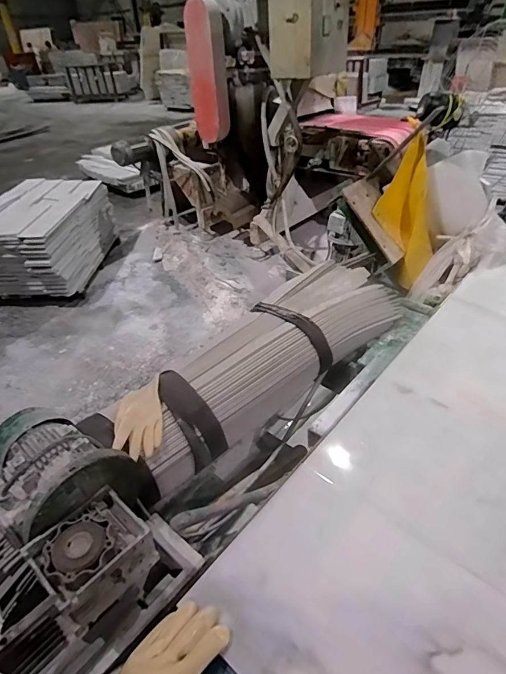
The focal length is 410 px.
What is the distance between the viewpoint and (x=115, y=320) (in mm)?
2447

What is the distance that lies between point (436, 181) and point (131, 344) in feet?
5.426

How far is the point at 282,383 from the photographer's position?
1049 millimetres

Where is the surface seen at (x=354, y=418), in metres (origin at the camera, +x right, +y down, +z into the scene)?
(0.204, 0.164, 0.822)

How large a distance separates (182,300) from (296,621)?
214.9 cm

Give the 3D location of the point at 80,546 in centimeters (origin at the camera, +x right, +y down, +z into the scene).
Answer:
(-24.6, 29.8, 57.9)

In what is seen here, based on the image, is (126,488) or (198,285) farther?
(198,285)

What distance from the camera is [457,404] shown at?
2.827 ft

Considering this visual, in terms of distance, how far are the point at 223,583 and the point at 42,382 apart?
176.4cm

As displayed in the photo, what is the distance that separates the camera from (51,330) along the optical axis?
237.4 centimetres

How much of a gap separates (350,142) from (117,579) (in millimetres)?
2655

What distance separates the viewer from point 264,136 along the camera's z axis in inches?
105.42

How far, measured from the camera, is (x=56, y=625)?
2.034 ft

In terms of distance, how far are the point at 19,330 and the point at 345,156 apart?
227.4 cm

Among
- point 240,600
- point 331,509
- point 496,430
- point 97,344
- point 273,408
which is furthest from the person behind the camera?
point 97,344

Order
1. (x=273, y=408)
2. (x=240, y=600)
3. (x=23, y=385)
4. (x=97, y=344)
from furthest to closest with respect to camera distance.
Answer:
(x=97, y=344) > (x=23, y=385) > (x=273, y=408) > (x=240, y=600)

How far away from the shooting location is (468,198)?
4.224 ft

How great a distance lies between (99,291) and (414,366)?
7.497ft

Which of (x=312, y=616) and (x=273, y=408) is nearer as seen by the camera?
(x=312, y=616)

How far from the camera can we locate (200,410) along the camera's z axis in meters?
0.966

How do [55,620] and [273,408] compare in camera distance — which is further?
[273,408]

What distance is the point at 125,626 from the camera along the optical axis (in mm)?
586

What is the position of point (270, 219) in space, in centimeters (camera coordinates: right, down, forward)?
(12.4, -81.3, 282.2)
